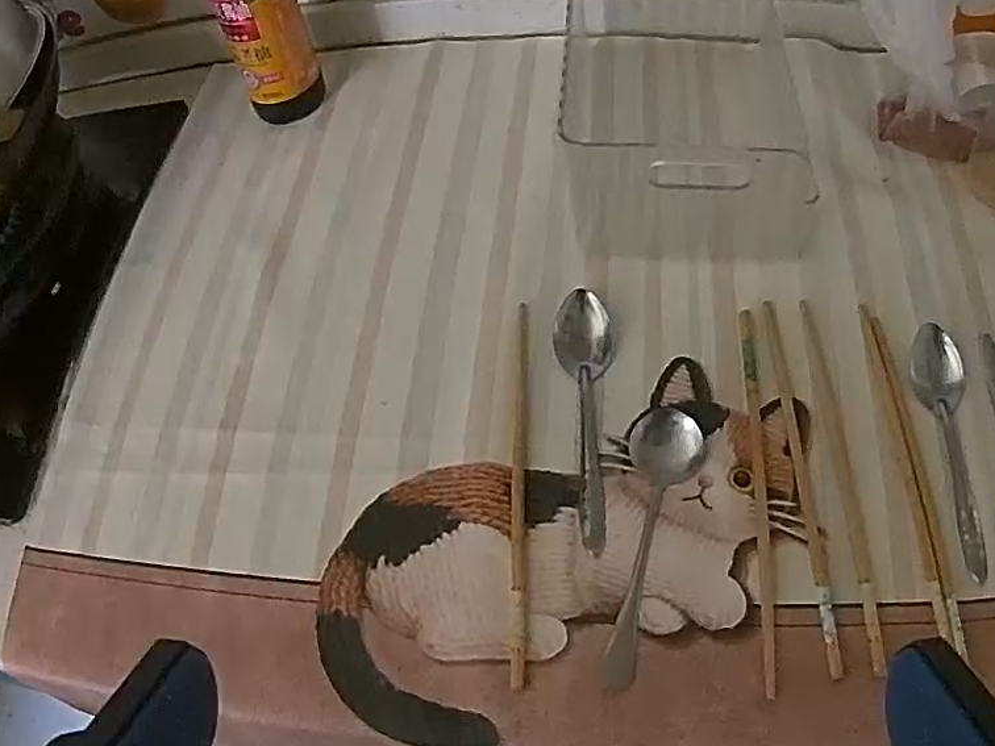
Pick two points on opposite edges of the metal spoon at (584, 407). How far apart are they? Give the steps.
Real size ≈ 15.1 cm
Opposite edges: (584, 287), (584, 540)
Size in pixels = 540 − 287 = 253 px
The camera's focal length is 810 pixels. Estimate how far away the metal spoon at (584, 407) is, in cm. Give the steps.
Distance from the camera = focal length × real size ÷ size in pixels = 810 × 15.1 ÷ 253 = 48.3 cm
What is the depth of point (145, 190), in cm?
58.1
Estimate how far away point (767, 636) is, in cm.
39.8
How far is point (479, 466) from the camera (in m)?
0.454
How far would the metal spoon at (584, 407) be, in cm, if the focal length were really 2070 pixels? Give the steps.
Distance from the camera = focal length × real size ÷ size in pixels = 2070 × 15.1 ÷ 253 = 123.5 cm
